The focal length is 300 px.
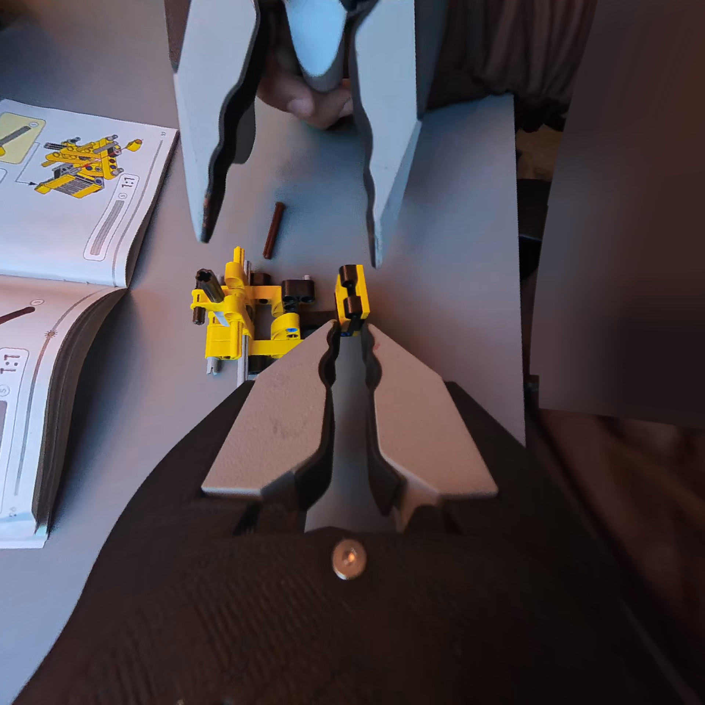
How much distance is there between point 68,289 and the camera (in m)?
0.145

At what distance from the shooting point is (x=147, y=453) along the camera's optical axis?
135 mm

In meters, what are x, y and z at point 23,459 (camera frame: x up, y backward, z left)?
(-0.041, -0.113, 0.126)

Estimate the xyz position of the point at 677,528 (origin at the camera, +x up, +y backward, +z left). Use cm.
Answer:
(-8.1, -13.6, -14.9)

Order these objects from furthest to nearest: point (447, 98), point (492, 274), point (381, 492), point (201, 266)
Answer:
point (447, 98) > point (492, 274) > point (201, 266) > point (381, 492)

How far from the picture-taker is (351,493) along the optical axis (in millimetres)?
143

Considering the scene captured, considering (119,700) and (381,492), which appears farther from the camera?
(381,492)

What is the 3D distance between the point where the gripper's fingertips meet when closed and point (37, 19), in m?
0.320

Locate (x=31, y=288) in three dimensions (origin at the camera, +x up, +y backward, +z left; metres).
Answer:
(0.030, -0.139, 0.150)

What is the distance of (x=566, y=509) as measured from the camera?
6.1 centimetres

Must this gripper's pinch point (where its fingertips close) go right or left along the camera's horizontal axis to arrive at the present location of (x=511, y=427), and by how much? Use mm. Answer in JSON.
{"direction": "right", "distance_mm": 89}

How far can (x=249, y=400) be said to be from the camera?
8.8cm

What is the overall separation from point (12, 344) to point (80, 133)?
15.2 cm

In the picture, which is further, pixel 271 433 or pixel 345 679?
pixel 271 433

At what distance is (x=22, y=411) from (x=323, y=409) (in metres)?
0.123

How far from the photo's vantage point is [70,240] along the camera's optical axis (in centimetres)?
15.6

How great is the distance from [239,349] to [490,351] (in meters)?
0.142

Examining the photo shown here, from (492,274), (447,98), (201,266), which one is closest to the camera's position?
(201,266)

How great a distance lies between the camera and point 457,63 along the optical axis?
0.232 metres

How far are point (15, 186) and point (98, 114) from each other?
72 millimetres

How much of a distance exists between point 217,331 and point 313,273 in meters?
0.067

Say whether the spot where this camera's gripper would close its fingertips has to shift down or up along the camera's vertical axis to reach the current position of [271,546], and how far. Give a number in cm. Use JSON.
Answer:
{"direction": "down", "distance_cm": 4.9}

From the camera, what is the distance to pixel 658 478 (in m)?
0.147

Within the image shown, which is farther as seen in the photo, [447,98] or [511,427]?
[447,98]

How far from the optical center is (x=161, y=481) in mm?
66

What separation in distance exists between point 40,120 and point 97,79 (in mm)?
50

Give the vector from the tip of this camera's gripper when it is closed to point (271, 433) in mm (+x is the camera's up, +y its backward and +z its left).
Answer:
(-36, 75, 21)
